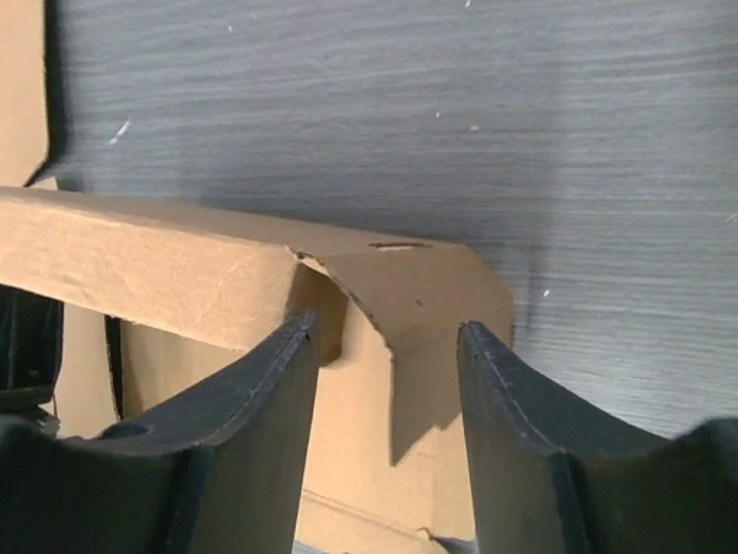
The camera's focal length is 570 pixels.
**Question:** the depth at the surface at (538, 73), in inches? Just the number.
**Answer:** 10.6

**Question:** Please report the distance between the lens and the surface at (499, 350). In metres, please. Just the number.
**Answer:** 0.117

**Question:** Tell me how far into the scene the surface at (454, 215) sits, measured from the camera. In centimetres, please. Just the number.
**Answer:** 29.2

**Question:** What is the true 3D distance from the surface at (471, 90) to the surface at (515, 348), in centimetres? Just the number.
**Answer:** 13.3

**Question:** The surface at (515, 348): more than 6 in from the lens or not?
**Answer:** Yes.

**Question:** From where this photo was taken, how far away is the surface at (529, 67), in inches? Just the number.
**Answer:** 10.7

